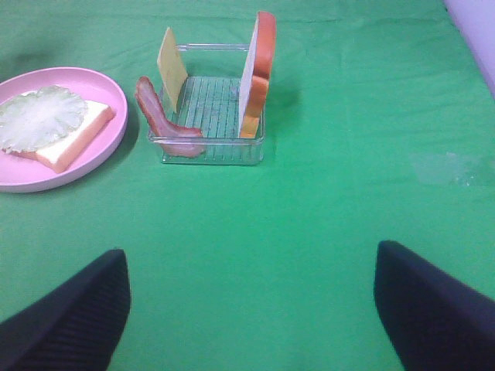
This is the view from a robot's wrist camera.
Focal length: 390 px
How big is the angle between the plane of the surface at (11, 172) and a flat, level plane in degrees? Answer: 1
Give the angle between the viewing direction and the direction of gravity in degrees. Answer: 37
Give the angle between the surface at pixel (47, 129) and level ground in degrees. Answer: 12
